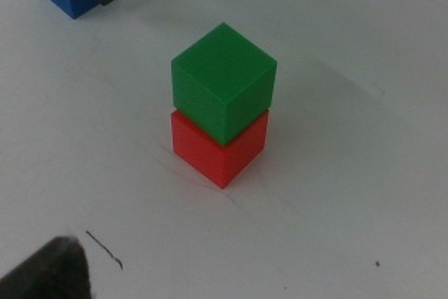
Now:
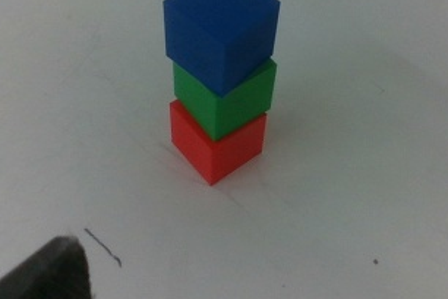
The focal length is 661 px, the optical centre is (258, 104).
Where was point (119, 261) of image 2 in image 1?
[120, 263]
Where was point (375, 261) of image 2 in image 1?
[376, 263]
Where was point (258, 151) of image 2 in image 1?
[259, 151]
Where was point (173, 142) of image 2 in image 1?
[174, 149]
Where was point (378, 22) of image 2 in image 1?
[379, 23]
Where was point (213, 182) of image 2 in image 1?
[213, 184]
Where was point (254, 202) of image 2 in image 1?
[254, 204]
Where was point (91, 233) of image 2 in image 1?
[92, 235]
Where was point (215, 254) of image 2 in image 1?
[216, 255]
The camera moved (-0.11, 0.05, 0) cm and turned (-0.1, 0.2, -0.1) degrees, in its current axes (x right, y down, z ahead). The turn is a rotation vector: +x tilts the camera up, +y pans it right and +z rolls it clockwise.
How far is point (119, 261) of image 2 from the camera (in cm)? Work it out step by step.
Same point in image 1: (120, 263)
Lens distortion: small
With the camera's turn undone = (120, 263) rotated by (0.1, -0.2, 0.1) degrees = (117, 262)
Disparity in x = 117 - 119 = -2 px, too small to triangulate
Estimated depth ≈ 45.5 cm
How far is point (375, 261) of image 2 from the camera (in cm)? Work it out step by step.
Same point in image 1: (376, 263)
Lens distortion: small
With the camera's turn undone = (376, 263) rotated by (0.1, -0.2, 0.1) degrees = (373, 262)
Disparity in x = 373 - 375 = -2 px, too small to triangulate
Estimated depth ≈ 47.1 cm
